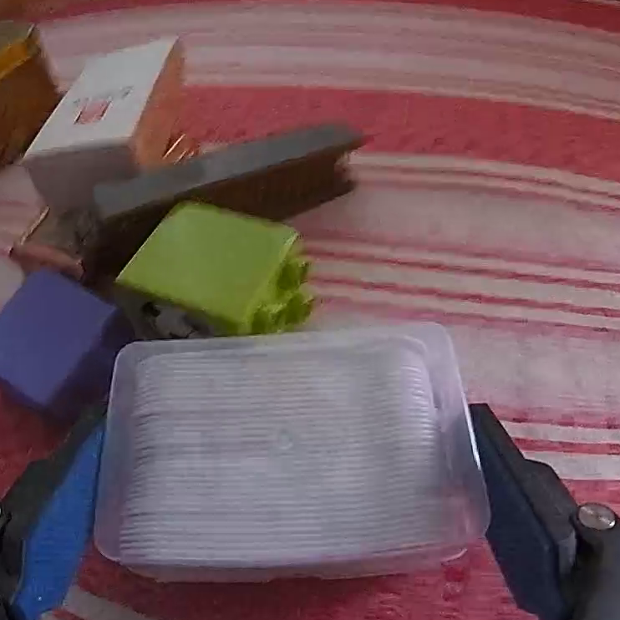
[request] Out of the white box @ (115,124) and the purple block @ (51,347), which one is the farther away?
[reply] white box
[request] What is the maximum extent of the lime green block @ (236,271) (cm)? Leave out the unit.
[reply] 4.6
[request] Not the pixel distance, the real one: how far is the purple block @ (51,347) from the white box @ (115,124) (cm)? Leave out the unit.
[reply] 7.2
